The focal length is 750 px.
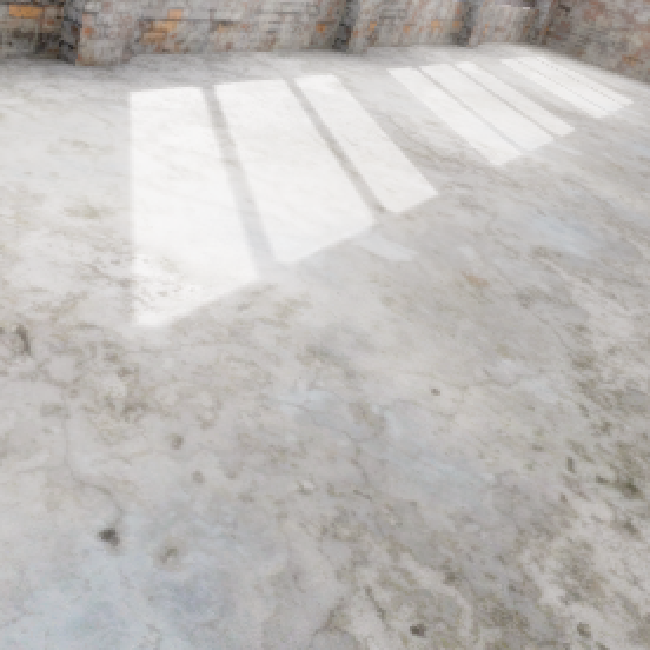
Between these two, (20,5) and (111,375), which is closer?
(111,375)

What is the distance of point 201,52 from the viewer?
702 centimetres

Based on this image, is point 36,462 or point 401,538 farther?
point 401,538

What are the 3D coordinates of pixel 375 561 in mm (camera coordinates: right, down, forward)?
(132, 665, 2224)

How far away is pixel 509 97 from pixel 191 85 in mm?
5197

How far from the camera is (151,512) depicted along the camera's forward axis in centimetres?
210

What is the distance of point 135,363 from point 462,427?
4.10 ft

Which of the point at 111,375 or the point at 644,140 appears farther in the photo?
the point at 644,140

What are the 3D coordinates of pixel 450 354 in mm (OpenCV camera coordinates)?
(538, 116, 3409)

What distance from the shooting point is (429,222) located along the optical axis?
4797 millimetres

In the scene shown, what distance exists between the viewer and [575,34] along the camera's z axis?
16.7m

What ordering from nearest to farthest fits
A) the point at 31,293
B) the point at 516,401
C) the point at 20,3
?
the point at 31,293, the point at 516,401, the point at 20,3

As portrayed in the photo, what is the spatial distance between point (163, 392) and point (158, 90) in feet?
12.1

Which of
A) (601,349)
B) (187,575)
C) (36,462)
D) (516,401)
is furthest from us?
(601,349)

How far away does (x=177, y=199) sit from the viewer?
3946 millimetres

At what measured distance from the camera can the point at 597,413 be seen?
11.0 ft

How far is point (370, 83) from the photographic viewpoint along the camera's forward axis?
26.3 feet

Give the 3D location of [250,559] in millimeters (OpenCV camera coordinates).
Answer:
(-211, 626, 2079)

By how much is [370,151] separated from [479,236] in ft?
4.47

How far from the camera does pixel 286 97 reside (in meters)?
6.47

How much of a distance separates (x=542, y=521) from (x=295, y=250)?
1815mm

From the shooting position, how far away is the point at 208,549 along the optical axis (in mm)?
2056

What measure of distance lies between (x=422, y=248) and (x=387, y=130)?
2443 mm
